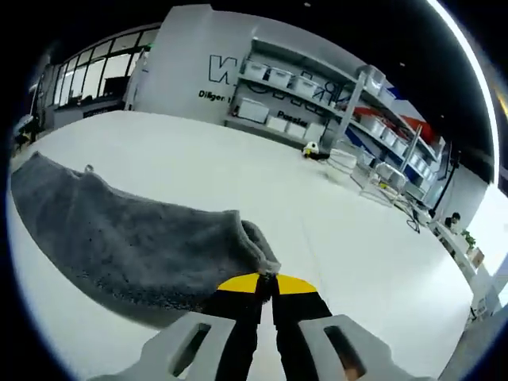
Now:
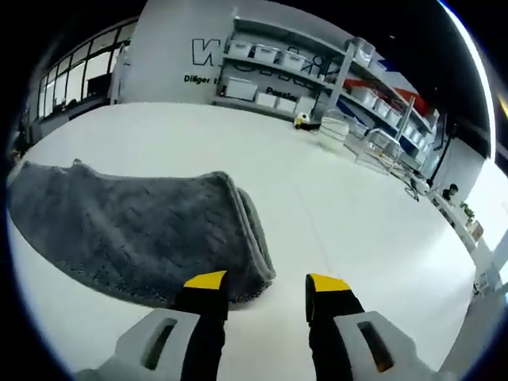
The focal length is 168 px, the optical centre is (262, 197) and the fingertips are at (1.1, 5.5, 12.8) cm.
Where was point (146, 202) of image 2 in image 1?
[158, 227]
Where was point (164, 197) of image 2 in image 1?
[176, 224]
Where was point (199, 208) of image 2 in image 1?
[209, 241]
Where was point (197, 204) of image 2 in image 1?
[208, 237]
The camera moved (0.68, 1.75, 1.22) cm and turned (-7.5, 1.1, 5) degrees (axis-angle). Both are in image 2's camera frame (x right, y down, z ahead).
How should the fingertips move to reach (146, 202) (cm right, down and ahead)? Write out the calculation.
Match in image 1: (158, 227)
Lens distortion: too large to triangulate
Estimated depth ≈ 16.2 cm
Right of the camera ≈ -13.6 cm
Down from the camera ≈ 0.5 cm
From the fingertips = (right, down, depth) − fingertips = (-13.6, 0.5, 16.2) − (1.1, 5.5, 12.8) = (-14.7, -5.0, 3.4) cm
Would the fingertips close on that exact spot? no
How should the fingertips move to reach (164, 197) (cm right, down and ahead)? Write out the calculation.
Match in image 1: (176, 224)
Lens distortion: too large to triangulate
Estimated depth ≈ 17.4 cm
Right of the camera ≈ -11.6 cm
Down from the camera ≈ -0.1 cm
From the fingertips = (right, down, depth) − fingertips = (-11.6, -0.1, 17.4) − (1.1, 5.5, 12.8) = (-12.7, -5.6, 4.6) cm
Would the fingertips close on that exact spot? no
